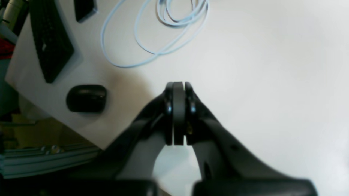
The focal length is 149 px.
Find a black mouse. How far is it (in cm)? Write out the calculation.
Pixel: (86, 98)
Opposite edges: (85, 112), (87, 85)
Size in the image = √((87 − 85)² + (112 − 85)²) = 27 px
True size ≈ 6.2 cm
Distance = focal length × true size / size in the image = 149 × 6.2 / 27 = 34.2 cm
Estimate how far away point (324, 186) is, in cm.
16.6
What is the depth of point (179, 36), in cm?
29.7
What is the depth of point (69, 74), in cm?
43.0
